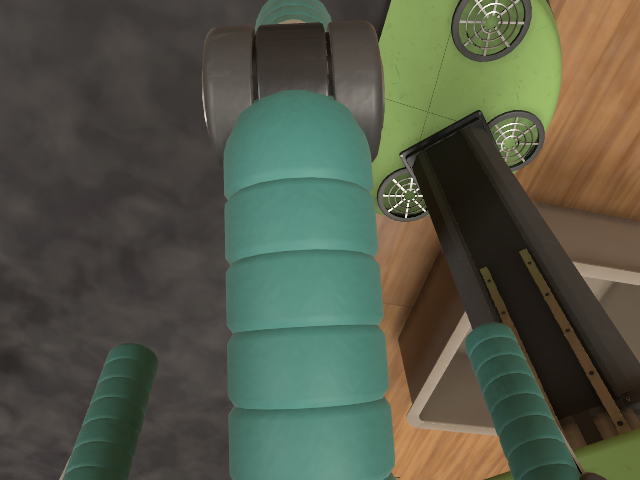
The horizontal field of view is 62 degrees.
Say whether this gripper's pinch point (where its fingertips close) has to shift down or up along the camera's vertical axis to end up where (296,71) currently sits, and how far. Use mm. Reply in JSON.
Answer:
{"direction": "up", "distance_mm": 21}

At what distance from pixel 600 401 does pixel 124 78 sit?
53.6cm

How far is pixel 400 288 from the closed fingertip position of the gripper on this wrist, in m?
1.50

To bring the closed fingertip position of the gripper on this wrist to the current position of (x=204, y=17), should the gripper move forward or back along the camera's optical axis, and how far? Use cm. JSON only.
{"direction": "forward", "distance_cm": 23.7}

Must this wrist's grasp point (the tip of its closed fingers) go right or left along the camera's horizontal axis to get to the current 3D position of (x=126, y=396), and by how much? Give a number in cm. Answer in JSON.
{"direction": "left", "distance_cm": 4.5}

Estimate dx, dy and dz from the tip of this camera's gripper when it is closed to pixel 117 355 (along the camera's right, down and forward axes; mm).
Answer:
(-51, 24, 8)

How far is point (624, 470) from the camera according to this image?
12.53 inches

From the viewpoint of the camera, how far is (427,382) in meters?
1.41

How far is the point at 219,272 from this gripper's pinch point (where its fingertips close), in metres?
0.39

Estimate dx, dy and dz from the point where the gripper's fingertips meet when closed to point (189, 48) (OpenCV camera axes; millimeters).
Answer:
(-92, -146, 250)

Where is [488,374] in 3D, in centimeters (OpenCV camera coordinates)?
(4.3, 3.5, 13.5)

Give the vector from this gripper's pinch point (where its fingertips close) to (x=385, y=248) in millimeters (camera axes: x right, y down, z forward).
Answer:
(191, 18, 1378)

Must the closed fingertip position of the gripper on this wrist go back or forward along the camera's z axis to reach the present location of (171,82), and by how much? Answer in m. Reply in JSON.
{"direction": "forward", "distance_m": 0.264}

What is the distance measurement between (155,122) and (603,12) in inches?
43.77

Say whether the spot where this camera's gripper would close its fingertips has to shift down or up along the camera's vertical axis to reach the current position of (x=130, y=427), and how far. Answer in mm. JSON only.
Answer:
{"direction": "down", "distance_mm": 38}

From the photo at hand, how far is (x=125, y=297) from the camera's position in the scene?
20.76 inches

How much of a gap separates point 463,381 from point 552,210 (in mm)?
617

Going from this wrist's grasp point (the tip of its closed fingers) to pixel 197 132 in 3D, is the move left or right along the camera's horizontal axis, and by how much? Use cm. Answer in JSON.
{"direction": "left", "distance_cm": 9.5}

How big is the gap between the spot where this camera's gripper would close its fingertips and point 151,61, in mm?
313

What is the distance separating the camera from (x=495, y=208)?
81.0cm
